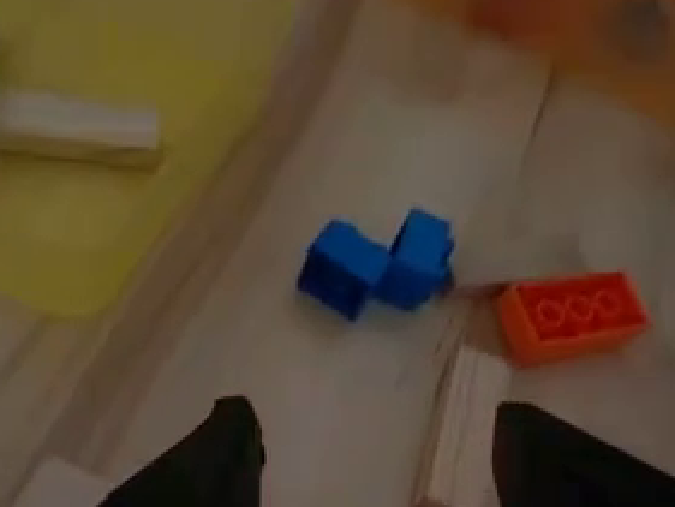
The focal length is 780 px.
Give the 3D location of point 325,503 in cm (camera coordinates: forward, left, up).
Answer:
(29.8, 0.5, -9.8)

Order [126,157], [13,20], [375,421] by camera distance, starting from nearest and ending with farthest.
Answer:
[375,421] < [126,157] < [13,20]

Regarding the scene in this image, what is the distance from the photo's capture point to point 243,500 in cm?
8.7

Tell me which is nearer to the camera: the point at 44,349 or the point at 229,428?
the point at 229,428

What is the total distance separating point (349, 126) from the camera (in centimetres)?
41.6

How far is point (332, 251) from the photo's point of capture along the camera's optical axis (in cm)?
32.8

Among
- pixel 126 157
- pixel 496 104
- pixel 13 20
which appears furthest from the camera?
pixel 496 104

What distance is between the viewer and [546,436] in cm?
9.2

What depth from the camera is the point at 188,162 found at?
0.363 m

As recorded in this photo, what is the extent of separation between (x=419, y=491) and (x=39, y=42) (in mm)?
285

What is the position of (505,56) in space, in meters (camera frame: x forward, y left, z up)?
(0.481, -0.101, 0.118)

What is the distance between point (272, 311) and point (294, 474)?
0.243ft

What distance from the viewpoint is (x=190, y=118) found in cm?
39.0

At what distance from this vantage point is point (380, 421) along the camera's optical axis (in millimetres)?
324

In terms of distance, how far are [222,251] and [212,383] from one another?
65 mm

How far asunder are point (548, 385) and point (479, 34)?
23.4 cm

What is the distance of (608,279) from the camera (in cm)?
37.4

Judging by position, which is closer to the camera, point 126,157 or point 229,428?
point 229,428

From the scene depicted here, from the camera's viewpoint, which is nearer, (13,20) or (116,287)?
(116,287)

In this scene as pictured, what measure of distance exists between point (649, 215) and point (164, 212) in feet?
0.868

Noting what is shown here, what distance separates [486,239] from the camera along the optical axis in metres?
0.396

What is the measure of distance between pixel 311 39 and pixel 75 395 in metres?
0.246

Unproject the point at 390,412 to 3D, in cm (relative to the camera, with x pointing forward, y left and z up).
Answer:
(32.8, -2.2, -6.8)
